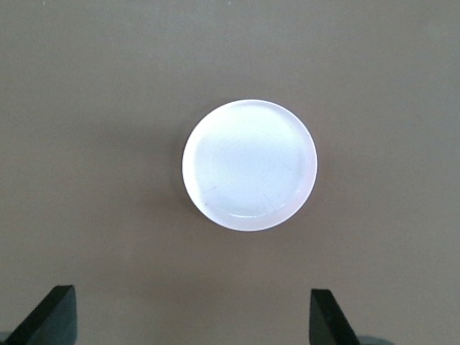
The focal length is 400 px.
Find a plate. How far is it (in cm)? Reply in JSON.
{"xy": [248, 164], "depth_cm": 56.5}
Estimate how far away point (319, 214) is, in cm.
58.6
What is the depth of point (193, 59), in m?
0.540
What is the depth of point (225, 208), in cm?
57.5
